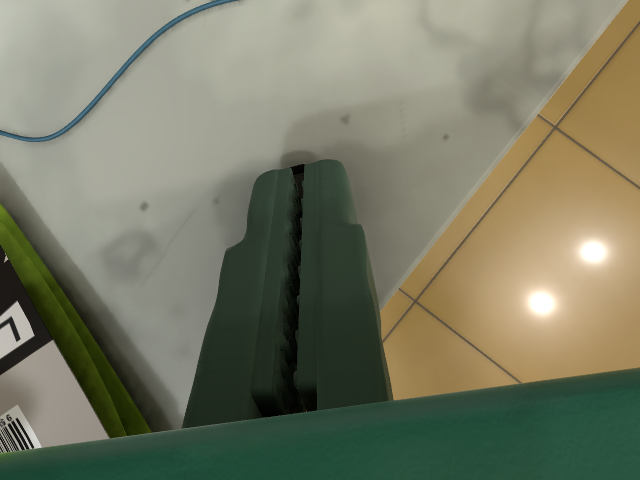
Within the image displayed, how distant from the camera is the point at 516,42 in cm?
12.8

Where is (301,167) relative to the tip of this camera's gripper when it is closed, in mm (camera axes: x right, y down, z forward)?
(-2, 2, -11)

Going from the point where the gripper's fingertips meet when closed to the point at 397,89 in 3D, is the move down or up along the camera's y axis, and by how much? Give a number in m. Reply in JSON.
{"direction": "up", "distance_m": 0.021}

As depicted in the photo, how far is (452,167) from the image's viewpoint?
13.1 centimetres

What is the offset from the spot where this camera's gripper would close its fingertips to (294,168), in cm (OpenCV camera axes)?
(-0.4, 0.2, -1.0)

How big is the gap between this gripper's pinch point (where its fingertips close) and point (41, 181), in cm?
8.5

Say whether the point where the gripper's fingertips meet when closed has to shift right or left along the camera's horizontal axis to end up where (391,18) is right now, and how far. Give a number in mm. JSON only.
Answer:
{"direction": "right", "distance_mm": 24}

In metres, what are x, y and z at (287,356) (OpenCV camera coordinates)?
(-0.006, 0.020, 0.080)

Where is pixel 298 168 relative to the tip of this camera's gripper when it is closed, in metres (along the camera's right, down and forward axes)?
(-0.002, 0.002, -0.011)

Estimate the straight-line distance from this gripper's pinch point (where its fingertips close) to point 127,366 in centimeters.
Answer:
8.5

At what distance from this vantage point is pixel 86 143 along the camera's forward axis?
144mm

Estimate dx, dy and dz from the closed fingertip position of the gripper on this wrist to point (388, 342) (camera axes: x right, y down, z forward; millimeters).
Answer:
(134, 218, 729)

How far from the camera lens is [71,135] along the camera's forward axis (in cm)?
14.5

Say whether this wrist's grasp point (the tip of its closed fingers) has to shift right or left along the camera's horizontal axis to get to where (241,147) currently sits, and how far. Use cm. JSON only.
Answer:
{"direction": "left", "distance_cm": 2.0}

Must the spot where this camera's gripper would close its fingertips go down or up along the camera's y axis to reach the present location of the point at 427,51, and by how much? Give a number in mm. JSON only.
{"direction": "up", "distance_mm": 31}

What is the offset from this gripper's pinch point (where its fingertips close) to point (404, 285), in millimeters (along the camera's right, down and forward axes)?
(163, 109, 721)

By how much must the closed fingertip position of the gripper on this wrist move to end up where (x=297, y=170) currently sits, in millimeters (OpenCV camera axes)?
(-3, 3, -10)
